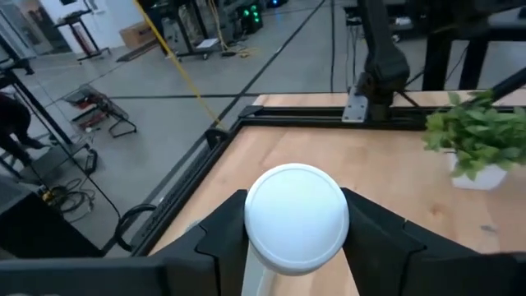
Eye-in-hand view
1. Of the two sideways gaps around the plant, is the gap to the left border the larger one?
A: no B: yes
B
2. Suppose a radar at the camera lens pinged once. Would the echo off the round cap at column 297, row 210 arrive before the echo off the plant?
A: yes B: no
A
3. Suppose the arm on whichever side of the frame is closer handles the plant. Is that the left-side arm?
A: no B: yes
A
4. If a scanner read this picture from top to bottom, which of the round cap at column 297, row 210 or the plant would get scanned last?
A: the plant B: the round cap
B
